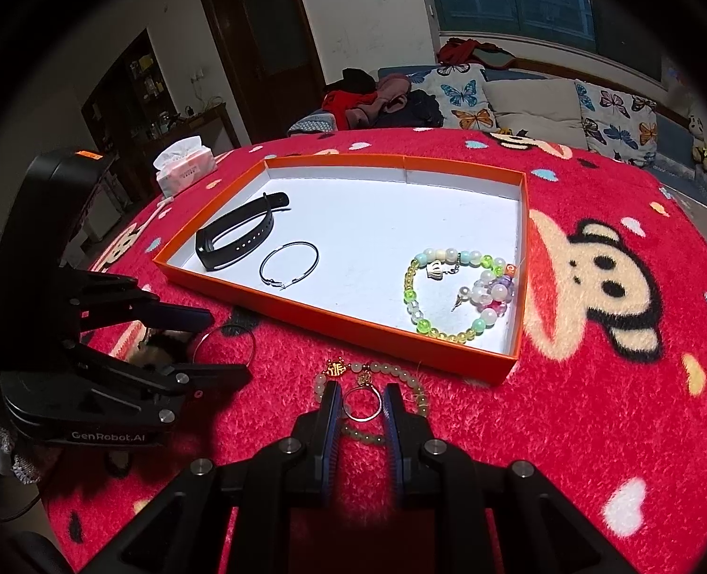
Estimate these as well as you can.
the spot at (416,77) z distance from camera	53.3 in
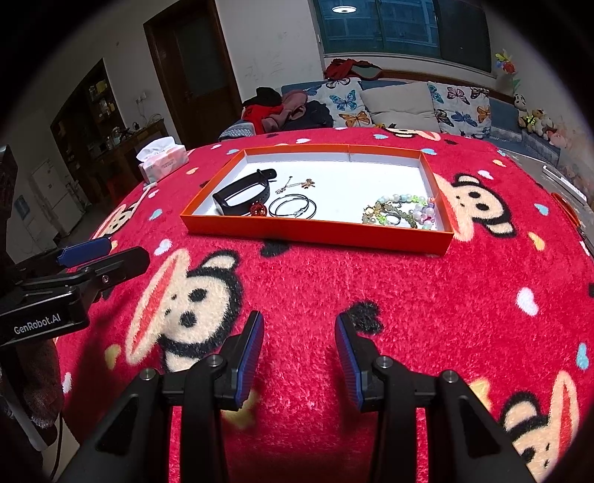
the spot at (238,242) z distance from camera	9.8 in
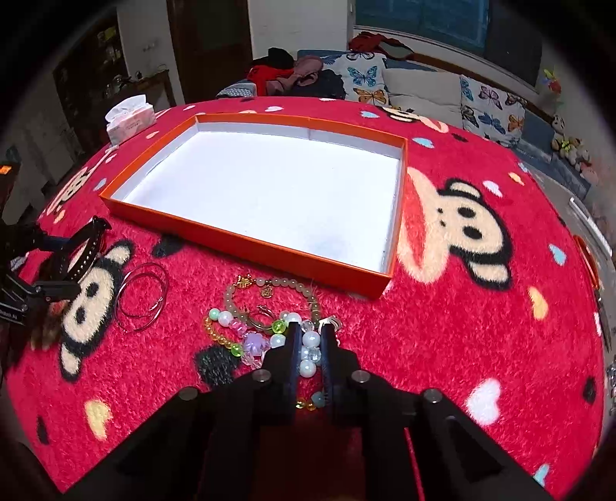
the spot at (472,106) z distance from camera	41.8 in
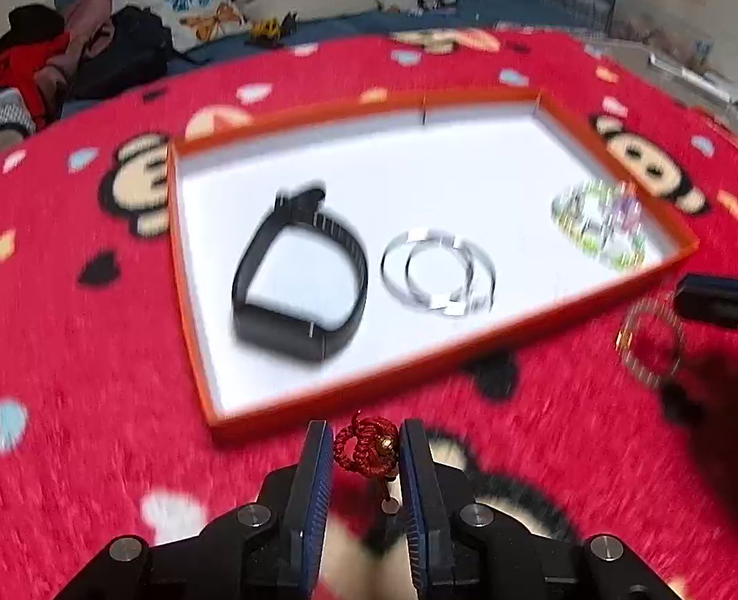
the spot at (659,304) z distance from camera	9.0 in
